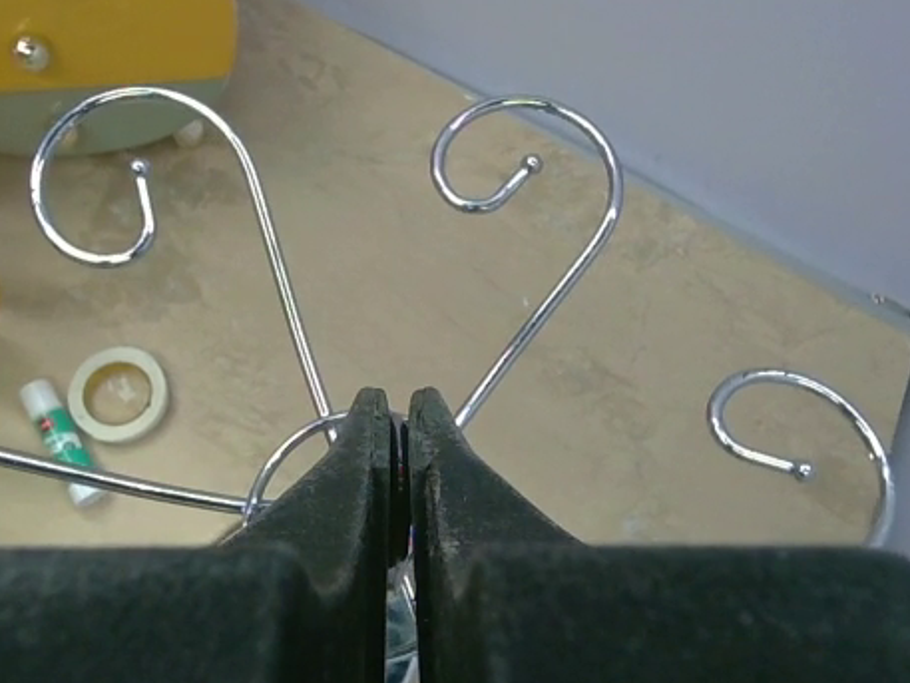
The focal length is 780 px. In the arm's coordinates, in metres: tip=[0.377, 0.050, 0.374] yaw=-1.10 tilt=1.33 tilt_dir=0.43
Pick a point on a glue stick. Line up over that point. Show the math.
Glue stick: pixel (40, 397)
Where the gripper would land: (315, 591)
Offset right in the image ≈ -0.174 m
Offset up in the image ≈ 0.109 m
Image right, in the arm's axes = (cos(yaw), sin(yaw)) = (cos(-1.10), sin(-1.10)) = (0.454, -0.891)
Image up, in the arm's axes = (-sin(yaw), cos(yaw)) = (0.891, 0.454)
Move = offset right × image right + offset up × image up = -0.174 × (0.454, -0.891) + 0.109 × (0.891, 0.454) = (0.018, 0.205) m
Target = tip + move = (0.377, 0.050) + (0.018, 0.205) = (0.395, 0.255) m
Length of the move = √(0.018² + 0.205²) = 0.206 m
Lined up to begin with (within 0.02 m)? 0.206 ≥ 0.02, so no
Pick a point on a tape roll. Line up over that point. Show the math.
Tape roll: pixel (120, 395)
Where the gripper would land: (315, 591)
Offset right in the image ≈ -0.131 m
Offset up in the image ≈ 0.118 m
Image right, in the arm's axes = (cos(yaw), sin(yaw)) = (cos(-1.10), sin(-1.10)) = (0.454, -0.891)
Image up, in the arm's axes = (-sin(yaw), cos(yaw)) = (0.891, 0.454)
Move = offset right × image right + offset up × image up = -0.131 × (0.454, -0.891) + 0.118 × (0.891, 0.454) = (0.046, 0.170) m
Target = tip + move = (0.377, 0.050) + (0.046, 0.170) = (0.423, 0.220) m
Length of the move = √(0.046² + 0.170²) = 0.176 m
Lined up to begin with (within 0.02 m)? 0.176 ≥ 0.02, so no
